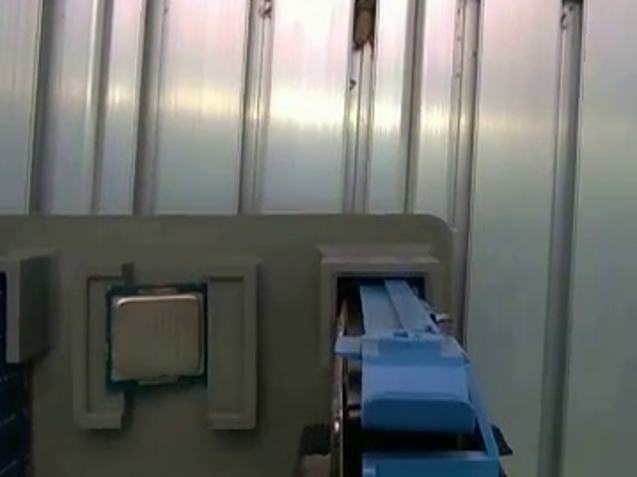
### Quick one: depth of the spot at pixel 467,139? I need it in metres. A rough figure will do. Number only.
0.27

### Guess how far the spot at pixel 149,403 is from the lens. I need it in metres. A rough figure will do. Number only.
0.27

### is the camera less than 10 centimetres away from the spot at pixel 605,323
no

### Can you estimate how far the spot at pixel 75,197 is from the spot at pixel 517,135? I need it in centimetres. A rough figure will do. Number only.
17

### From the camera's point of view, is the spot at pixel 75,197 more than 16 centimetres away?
yes

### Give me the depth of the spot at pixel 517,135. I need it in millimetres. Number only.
267

